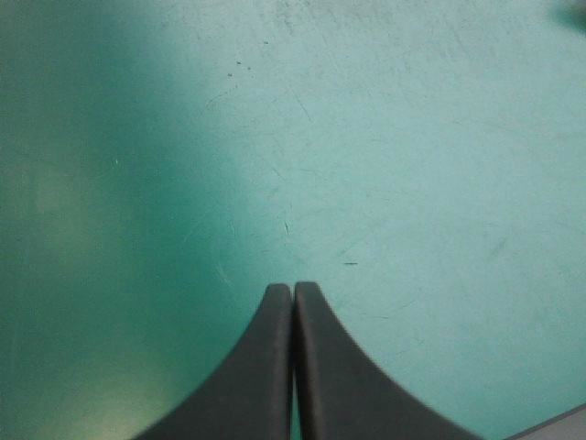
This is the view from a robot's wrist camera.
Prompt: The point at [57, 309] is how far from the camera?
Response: About 12.1 inches.

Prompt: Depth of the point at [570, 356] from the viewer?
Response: About 10.9 inches.

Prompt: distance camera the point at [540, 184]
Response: About 12.5 inches.

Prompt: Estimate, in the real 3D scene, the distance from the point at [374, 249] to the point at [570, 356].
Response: About 5.2 inches.

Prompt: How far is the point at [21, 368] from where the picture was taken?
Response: About 11.6 inches.

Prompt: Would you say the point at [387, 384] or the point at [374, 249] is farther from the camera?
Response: The point at [374, 249].

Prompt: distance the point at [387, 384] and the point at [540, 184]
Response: About 11.6 inches.

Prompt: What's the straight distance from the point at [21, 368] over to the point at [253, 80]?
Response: About 10.2 inches.

